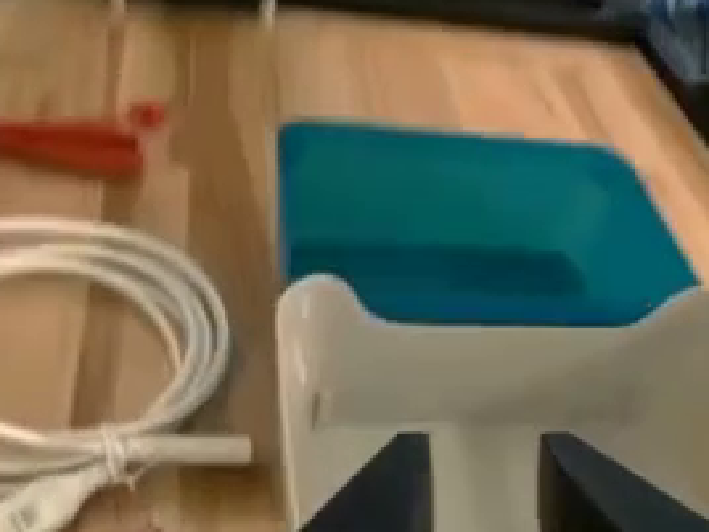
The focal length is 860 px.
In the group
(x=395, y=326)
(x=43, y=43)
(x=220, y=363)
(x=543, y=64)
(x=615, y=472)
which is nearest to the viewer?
(x=615, y=472)

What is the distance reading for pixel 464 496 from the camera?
34.4 cm

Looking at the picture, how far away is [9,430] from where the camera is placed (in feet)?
1.014

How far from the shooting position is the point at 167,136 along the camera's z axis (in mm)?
514

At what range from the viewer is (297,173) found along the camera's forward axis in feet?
1.381

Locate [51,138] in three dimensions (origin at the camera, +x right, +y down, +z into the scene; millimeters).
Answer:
(-159, -66, 471)

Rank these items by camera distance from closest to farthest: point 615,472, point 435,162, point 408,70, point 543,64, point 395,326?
point 615,472 → point 395,326 → point 435,162 → point 408,70 → point 543,64

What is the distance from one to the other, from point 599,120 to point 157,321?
370 millimetres

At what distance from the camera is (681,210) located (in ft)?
1.774

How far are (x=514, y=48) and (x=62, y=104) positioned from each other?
1.134ft

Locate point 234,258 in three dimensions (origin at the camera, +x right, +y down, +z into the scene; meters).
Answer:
(-0.060, -0.003, 0.441)

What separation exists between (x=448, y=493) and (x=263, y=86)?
32.6 cm

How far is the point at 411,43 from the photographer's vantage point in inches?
25.88

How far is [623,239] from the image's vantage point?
43.7 centimetres

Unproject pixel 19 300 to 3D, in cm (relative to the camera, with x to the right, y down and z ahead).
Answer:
(-14.9, 1.6, 39.5)

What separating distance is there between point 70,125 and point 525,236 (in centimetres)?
25.5

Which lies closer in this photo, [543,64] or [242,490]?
[242,490]

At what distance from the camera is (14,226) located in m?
0.402

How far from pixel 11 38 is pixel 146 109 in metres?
0.122

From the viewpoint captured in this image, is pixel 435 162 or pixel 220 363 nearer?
pixel 220 363

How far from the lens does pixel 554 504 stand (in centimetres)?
9.2

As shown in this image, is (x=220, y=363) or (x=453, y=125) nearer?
(x=220, y=363)

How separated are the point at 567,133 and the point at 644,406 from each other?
0.266m
